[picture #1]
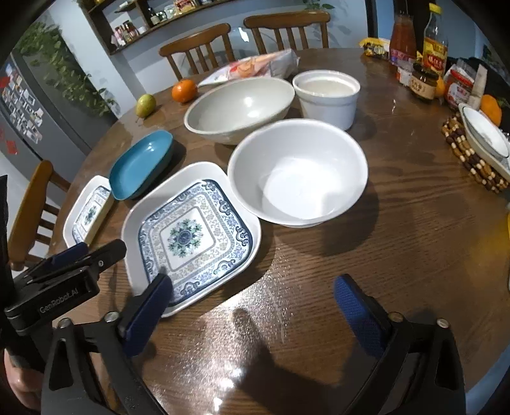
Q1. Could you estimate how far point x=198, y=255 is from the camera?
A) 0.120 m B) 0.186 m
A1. B

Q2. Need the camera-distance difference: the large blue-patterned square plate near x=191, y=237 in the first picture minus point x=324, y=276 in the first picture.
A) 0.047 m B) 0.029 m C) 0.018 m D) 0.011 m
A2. A

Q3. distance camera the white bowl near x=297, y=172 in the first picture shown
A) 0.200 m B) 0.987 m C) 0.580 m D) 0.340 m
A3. A

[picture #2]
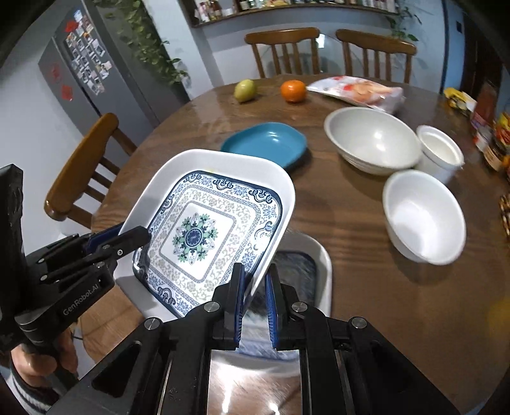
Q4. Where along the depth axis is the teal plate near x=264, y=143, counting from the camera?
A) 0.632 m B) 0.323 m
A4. B

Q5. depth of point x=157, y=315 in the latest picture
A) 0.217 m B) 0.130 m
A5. B

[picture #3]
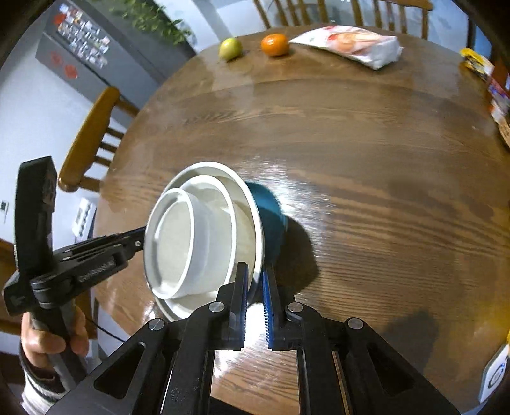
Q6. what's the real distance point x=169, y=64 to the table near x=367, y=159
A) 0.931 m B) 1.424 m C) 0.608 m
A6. B

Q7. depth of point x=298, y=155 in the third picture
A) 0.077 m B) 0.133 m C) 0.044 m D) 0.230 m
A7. D

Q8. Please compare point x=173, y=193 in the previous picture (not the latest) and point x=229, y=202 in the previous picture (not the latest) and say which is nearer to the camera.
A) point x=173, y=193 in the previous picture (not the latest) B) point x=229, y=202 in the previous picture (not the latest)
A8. B

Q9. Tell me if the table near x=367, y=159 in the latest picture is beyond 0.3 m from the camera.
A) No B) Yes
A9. A

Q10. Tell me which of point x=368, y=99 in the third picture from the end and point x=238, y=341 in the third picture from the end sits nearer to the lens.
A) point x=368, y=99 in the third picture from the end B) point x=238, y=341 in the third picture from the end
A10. B

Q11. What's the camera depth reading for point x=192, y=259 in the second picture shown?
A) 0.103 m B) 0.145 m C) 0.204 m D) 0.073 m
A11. B

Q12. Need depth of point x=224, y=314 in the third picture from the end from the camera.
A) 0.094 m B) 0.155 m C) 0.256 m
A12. B

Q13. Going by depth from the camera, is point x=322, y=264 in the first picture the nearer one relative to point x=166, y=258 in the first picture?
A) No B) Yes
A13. B

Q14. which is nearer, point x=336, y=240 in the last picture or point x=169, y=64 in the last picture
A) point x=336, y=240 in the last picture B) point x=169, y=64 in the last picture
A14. A

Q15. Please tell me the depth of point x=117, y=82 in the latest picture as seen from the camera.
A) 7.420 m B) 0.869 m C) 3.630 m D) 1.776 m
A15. B

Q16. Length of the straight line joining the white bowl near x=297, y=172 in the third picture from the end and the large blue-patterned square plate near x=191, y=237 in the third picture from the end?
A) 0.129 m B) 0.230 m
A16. A

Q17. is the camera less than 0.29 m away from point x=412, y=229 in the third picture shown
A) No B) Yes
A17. B

